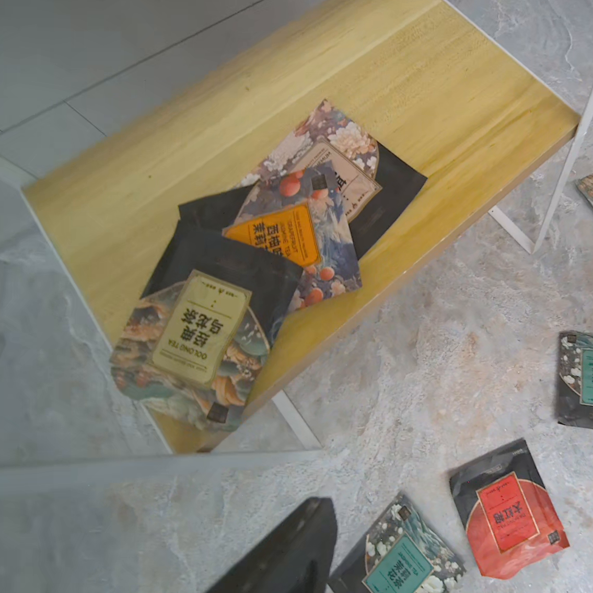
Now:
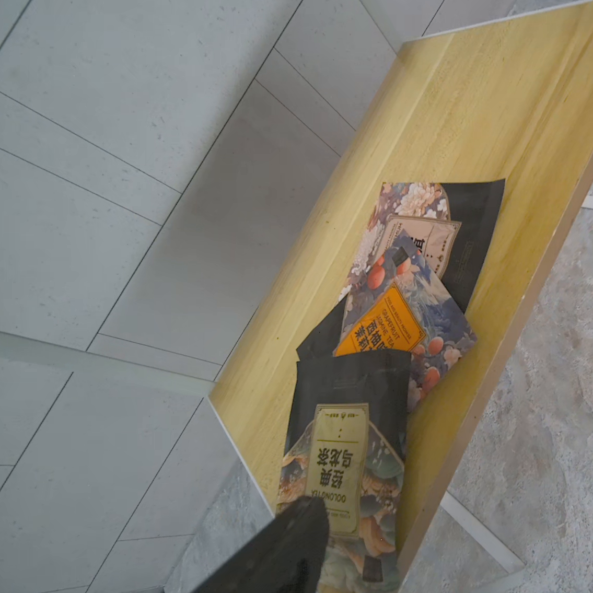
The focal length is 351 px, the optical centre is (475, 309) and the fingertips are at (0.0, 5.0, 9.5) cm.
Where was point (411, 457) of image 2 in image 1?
[276, 346]
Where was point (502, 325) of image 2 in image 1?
[383, 283]
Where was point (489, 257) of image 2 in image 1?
[393, 228]
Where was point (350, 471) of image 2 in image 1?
[217, 337]
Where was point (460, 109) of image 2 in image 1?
[417, 83]
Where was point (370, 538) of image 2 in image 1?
[222, 392]
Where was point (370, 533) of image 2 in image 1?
[223, 388]
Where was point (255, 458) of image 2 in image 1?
[93, 286]
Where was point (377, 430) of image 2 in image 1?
[254, 316]
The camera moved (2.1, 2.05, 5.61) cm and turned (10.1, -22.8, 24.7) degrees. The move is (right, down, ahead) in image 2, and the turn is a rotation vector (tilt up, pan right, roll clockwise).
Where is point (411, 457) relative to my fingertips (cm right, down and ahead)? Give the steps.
Same point in image 1: (276, 346)
Lens distortion: small
Corrected for the turn = (276, 346) rotated by (-10.1, 22.8, -24.7) degrees = (467, 448)
Shift in x = 467 - 411 = 56 px
Pixels from centre = 467 - 475 = -8 px
Depth = (focal length * move right - pixels from centre * move ahead) / shift = (351 * 2.1 - (-8) * 5.61) / 56 = (737.1 - (-44.88)) / 56 = 781.98 / 56 = 14.0 cm
Right of the camera: about -2.5 cm
Down from the camera: about 5.5 cm
Offset = (right, down, depth) - fingertips = (-2.5, 5.5, 14.0) - (0.0, 5.0, 9.5) = (-2.5, 0.5, 4.5) cm
Would closing now pinch that exact spot? no
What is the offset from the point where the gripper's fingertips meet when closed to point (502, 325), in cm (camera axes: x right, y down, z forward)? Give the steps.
Same point in image 1: (383, 283)
Lens distortion: small
Corrected for the turn = (383, 283) rotated by (-10.1, 22.8, -24.7) degrees = (532, 354)
Shift in x = 532 - 502 = 30 px
Pixels from centre = 532 - 475 = 57 px
Depth = (focal length * move right - pixels from centre * move ahead) / shift = (351 * 2.1 - 57 * 5.61) / 30 = (737.1 - 319.77) / 30 = 417.33 / 30 = 13.9 cm
Right of the camera = (x - centre x) * depth / focal length = (502 - 475) * 13.9 / 351 = 1.1 cm
Down from the camera = (y - centre y) * depth / focal length = (325 - 309) * 13.9 / 351 = 0.6 cm
Offset = (right, down, depth) - fingertips = (1.1, 0.6, 13.9) - (0.0, 5.0, 9.5) = (1.1, -4.4, 4.4) cm
Would closing now pinch that exact spot? no
